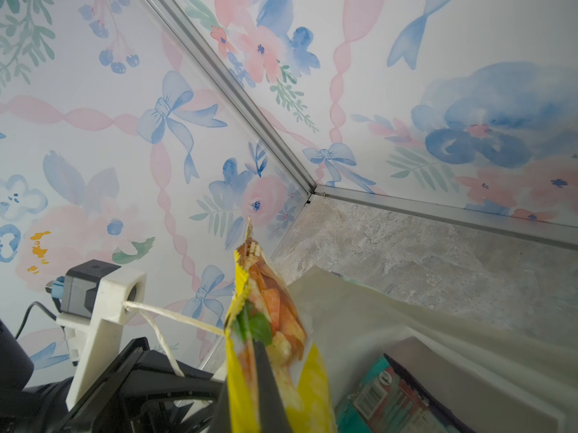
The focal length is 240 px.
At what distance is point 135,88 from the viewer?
0.420m

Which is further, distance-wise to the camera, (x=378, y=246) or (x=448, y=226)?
(x=378, y=246)

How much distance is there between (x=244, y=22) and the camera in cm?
37.8

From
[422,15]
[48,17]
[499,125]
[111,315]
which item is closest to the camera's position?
[111,315]

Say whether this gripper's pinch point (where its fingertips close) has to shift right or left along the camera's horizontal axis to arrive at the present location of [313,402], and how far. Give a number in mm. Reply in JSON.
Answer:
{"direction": "right", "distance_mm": 24}

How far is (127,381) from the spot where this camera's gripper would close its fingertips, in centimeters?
14.0

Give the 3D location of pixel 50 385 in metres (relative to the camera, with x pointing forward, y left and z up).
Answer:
(0.167, 0.192, -0.128)

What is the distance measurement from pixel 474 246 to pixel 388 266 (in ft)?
0.374

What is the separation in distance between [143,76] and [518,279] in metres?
0.644

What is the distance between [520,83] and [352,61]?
0.168 m

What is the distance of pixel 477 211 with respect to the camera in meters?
0.430

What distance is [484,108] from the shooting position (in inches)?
11.95

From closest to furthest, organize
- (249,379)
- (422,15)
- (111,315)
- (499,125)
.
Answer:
(249,379) < (111,315) < (422,15) < (499,125)

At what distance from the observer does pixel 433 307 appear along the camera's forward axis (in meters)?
0.374

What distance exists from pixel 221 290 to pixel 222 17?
0.547 metres

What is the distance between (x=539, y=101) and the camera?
0.273 meters

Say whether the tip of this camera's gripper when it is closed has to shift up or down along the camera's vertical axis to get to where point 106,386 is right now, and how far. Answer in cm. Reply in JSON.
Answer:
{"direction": "down", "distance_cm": 6.4}

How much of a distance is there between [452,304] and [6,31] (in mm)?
739

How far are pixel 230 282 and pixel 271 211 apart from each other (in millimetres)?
210

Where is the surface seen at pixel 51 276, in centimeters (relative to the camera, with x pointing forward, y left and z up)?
(37.9, 43.1, -10.3)

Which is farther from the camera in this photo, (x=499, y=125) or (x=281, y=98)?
(x=281, y=98)

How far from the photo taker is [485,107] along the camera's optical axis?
0.991ft

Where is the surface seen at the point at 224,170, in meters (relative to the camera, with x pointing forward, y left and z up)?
(0.561, 0.159, 0.102)

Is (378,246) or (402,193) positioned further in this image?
(402,193)

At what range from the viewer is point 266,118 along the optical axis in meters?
0.571

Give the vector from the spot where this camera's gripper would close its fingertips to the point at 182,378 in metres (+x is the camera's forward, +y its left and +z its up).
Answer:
(0.084, 0.066, -0.066)

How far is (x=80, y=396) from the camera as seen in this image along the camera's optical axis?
0.487ft
